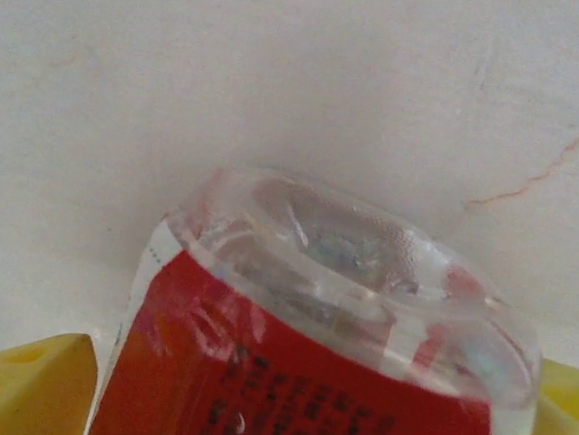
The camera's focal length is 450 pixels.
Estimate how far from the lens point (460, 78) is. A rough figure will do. 0.09 m
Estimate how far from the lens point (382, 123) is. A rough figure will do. 0.10 m
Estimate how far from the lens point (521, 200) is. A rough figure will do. 0.10 m
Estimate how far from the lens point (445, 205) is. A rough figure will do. 0.10 m
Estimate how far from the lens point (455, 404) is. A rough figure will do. 0.07 m
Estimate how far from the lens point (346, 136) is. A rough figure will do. 0.10 m
